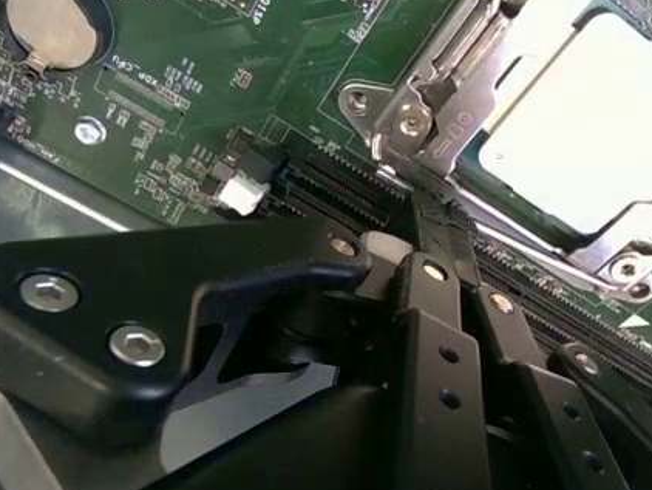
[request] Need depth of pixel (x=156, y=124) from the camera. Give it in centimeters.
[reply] 15.9 cm
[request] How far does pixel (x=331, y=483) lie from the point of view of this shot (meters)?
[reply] 0.070 m
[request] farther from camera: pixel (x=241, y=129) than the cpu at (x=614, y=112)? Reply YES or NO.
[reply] YES
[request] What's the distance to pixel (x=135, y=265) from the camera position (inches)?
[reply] 3.3 in
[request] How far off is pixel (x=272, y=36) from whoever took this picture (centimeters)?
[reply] 14.1 cm
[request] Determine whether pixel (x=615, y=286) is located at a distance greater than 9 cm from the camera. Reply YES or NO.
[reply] YES
